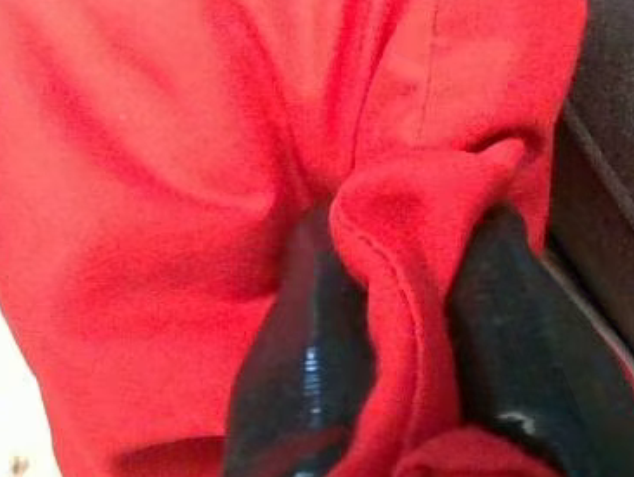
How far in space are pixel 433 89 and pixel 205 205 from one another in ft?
0.12

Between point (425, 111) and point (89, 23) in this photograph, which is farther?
point (89, 23)

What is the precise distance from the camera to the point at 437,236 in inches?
2.70

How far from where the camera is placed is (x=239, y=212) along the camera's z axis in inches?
3.95

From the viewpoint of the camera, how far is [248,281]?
10.3 centimetres

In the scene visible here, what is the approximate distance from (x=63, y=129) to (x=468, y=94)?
0.06m

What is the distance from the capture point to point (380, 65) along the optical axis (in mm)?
97

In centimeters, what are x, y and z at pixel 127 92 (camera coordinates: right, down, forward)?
(-2.9, -2.2, 10.9)

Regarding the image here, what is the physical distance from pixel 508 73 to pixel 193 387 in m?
0.06

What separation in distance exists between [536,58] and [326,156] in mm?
32

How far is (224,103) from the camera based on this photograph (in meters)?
0.10

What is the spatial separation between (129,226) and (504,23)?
0.195ft

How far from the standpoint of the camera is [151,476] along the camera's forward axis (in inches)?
4.15

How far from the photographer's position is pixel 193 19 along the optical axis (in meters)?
0.11

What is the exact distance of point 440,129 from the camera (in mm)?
86

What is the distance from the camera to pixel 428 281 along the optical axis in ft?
0.21

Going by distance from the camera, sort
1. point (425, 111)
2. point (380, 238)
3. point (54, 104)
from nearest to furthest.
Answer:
point (380, 238), point (425, 111), point (54, 104)

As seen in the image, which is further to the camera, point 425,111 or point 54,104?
point 54,104

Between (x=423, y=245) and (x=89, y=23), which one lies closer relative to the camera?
(x=423, y=245)

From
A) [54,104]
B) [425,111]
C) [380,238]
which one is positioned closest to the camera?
[380,238]

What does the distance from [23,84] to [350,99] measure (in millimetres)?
55

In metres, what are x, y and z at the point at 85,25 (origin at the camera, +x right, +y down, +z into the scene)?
(-0.037, -0.034, 0.115)

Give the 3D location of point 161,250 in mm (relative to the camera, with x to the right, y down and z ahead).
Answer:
(-22, 2, 101)
